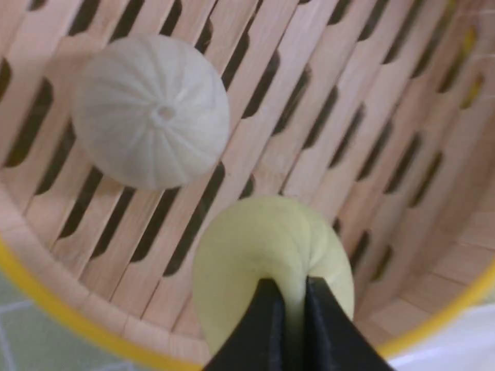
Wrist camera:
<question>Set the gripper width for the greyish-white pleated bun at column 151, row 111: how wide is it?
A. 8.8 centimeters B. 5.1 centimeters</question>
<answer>B</answer>
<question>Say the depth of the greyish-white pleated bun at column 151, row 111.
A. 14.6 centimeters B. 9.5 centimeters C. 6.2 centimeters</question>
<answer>A</answer>
